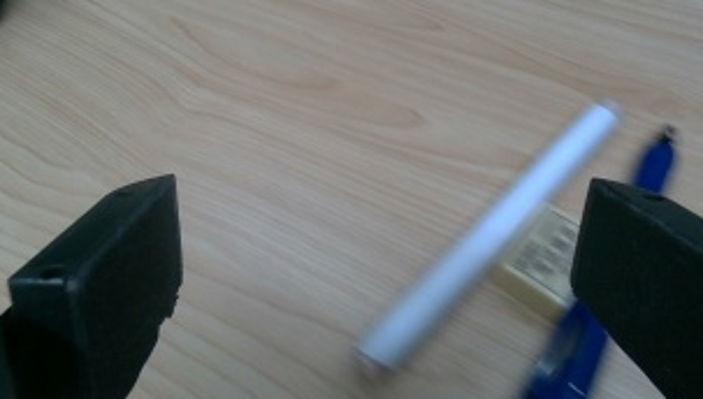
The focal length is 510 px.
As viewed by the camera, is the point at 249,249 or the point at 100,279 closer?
the point at 100,279

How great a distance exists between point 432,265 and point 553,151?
0.066 m

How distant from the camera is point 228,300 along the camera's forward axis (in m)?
0.164

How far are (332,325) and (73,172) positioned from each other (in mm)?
120

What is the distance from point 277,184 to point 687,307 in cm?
14.2

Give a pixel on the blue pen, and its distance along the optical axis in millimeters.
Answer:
(576, 351), 148 millimeters

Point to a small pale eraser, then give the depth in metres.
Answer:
(541, 256), 0.162 metres

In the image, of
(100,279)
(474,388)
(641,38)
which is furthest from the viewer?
(641,38)

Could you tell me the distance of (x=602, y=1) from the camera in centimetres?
26.3

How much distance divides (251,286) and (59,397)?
10.3 cm

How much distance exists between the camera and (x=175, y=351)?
154 millimetres

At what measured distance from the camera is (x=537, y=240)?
0.165 m

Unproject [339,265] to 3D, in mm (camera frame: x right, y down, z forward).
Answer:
(-4, 22, 172)

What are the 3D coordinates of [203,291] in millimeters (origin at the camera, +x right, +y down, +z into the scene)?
(-49, 30, 165)

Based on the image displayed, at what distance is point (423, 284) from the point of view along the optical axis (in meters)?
0.162

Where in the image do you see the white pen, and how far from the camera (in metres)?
[486, 240], 0.172 metres

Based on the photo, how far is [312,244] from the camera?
17.6 cm

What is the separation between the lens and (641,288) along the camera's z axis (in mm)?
82

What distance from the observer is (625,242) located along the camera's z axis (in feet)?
0.278

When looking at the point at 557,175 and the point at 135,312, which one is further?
the point at 557,175
